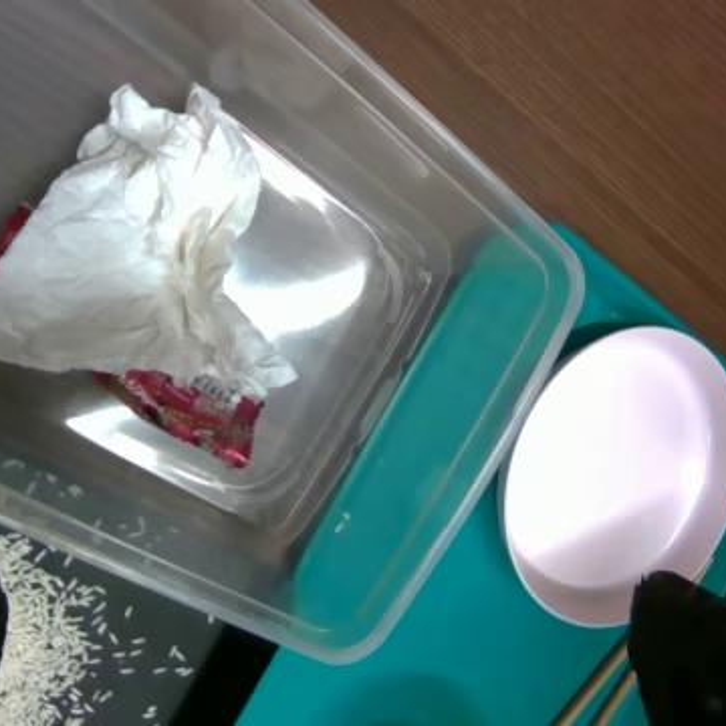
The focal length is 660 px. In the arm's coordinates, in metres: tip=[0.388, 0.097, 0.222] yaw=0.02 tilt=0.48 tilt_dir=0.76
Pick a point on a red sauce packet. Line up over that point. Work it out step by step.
Red sauce packet: at (208, 416)
Spot straight below the gripper: (154, 385)
Gap right in the picture: about 0.023 m
Gap up in the picture: about -0.014 m
Picture right, in the arm's axes = (cos(yaw), sin(yaw)) = (cos(0.02), sin(0.02)) = (1.000, 0.020)
Picture up, in the arm's axes = (-sin(yaw), cos(yaw)) = (-0.020, 1.000)
Move = gap right * picture right + gap up * picture up = 0.023 * (1.000, 0.020) + (-0.014) * (-0.020, 1.000) = (0.023, -0.014) m
New position = tip + move = (0.388, 0.097) + (0.023, -0.014) = (0.411, 0.083) m
Length of the move = sqrt(0.023^2 + (-0.014)^2) = 0.027 m
Already lined up (within 0.02 m)? 0.027 >= 0.02, so no
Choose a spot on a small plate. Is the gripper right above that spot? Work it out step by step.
Small plate: at (626, 464)
Spot straight below the gripper: (154, 385)
Gap right in the picture: about 0.290 m
Gap up in the picture: about -0.071 m
Picture right, in the arm's axes = (cos(yaw), sin(yaw)) = (cos(0.02), sin(0.02)) = (1.000, 0.020)
Picture up, in the arm's axes = (-sin(yaw), cos(yaw)) = (-0.020, 1.000)
Move = gap right * picture right + gap up * picture up = 0.290 * (1.000, 0.020) + (-0.071) * (-0.020, 1.000) = (0.291, -0.065) m
New position = tip + move = (0.388, 0.097) + (0.291, -0.065) = (0.679, 0.032) m
Length of the move = sqrt(0.291^2 + (-0.065)^2) = 0.298 m
Lined up (within 0.02 m)? 0.298 >= 0.02, so no
